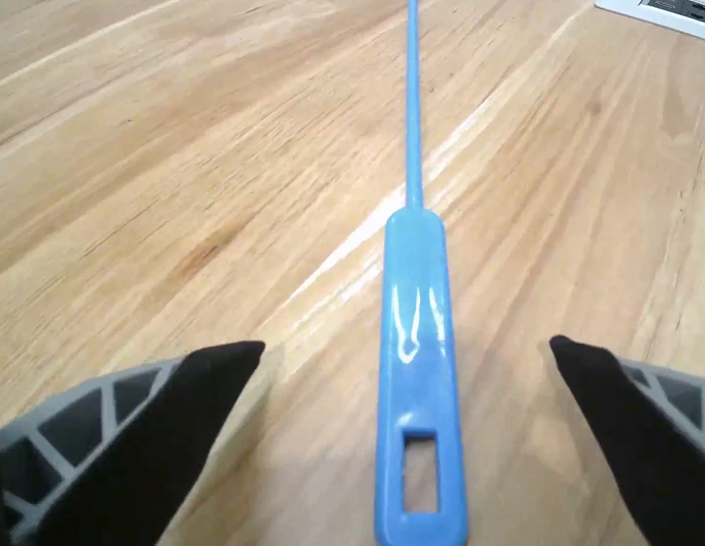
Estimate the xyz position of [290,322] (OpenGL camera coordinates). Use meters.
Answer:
(-0.020, -0.015, -0.151)

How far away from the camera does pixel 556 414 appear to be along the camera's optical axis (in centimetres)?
12.6

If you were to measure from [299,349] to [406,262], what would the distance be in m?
0.044

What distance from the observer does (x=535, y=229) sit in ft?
0.558

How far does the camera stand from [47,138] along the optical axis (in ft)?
0.740

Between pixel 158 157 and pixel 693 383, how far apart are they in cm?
21.2

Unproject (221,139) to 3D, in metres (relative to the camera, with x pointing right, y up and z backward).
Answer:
(-0.062, 0.061, -0.215)

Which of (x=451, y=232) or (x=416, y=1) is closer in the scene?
(x=451, y=232)

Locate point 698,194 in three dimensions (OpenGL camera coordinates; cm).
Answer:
(14.7, 3.1, -17.6)

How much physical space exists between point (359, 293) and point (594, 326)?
77 millimetres

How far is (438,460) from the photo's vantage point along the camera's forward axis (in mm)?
118

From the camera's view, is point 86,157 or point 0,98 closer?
point 86,157

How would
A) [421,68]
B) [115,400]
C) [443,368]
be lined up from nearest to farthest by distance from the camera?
[115,400]
[443,368]
[421,68]

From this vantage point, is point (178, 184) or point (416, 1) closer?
point (178, 184)

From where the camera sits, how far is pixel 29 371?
0.144 m

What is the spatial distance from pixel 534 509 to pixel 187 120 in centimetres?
21.7

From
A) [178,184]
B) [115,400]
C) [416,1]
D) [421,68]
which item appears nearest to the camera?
[115,400]

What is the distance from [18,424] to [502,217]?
0.157m

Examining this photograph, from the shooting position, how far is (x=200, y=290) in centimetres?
16.1

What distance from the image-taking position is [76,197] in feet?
0.639

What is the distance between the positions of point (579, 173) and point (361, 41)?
0.163m

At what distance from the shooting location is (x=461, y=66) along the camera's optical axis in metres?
0.253

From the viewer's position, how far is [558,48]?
10.44 inches
